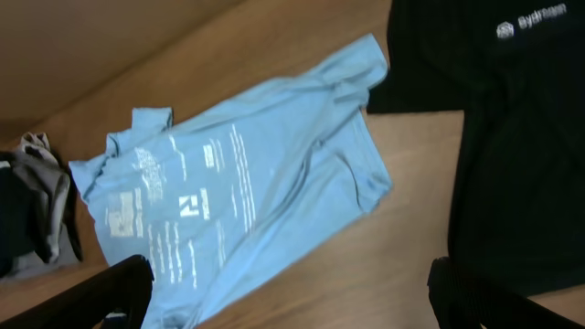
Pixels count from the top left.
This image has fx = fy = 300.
From the wrist camera view, how far is the black garment located at (x=508, y=79) from the fingertips? Use centimeters.
About 43.3 centimeters
